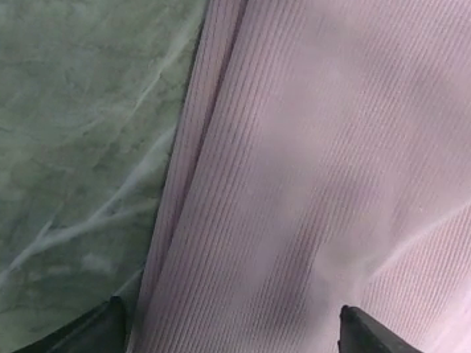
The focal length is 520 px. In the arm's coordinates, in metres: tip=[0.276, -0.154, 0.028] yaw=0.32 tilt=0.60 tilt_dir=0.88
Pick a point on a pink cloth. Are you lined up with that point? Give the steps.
Pink cloth: pixel (409, 103)
Spot straight below the gripper: (226, 310)
Offset right in the image ≈ 0.058 m
Offset up in the image ≈ 0.052 m
Image right, in the arm's axes = (cos(yaw), sin(yaw)) = (cos(0.32), sin(0.32)) = (0.949, 0.315)
Image up, in the arm's axes = (-sin(yaw), cos(yaw)) = (-0.315, 0.949)
Move = offset right × image right + offset up × image up = 0.058 × (0.949, 0.315) + 0.052 × (-0.315, 0.949) = (0.039, 0.068) m
New position = tip + move = (0.276, -0.154) + (0.039, 0.068) = (0.315, -0.086) m
Length of the move = √(0.039² + 0.068²) = 0.078 m
Lined up (within 0.02 m)? 0.078 ≥ 0.02, so no
